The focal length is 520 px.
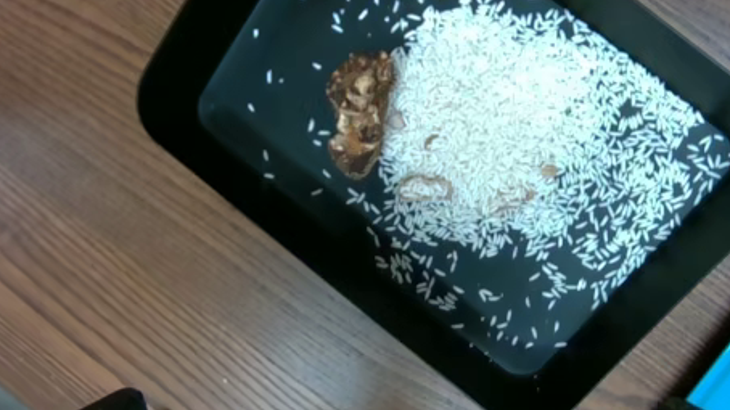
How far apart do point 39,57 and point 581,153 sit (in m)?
0.322

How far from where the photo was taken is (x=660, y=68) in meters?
0.239

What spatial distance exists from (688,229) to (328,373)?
8.47 inches

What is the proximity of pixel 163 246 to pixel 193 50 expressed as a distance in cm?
12.2

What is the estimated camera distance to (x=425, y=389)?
30.0 cm

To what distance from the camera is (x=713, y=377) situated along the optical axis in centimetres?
25.1

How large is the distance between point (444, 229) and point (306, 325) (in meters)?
0.104

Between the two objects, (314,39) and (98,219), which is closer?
(314,39)

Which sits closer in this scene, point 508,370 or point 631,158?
point 631,158

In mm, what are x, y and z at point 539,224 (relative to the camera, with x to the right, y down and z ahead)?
(92, 10, 268)

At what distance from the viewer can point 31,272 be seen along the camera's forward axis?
35.9 centimetres

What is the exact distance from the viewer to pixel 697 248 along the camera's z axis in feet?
0.774

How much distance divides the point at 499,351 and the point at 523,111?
0.131m

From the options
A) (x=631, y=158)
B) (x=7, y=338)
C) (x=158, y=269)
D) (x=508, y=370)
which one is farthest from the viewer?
(x=7, y=338)

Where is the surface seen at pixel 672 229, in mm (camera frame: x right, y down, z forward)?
(156, 12, 252)

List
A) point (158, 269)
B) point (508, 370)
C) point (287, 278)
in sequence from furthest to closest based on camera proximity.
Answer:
point (158, 269) → point (287, 278) → point (508, 370)

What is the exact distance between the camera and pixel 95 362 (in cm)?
35.6

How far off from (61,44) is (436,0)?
0.741 ft

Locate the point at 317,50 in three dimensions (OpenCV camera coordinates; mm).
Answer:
(-25, -82, 287)

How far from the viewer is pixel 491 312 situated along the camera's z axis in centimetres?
28.1

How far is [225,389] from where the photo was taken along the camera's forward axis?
0.334 m

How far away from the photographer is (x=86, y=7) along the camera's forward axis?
32.2cm
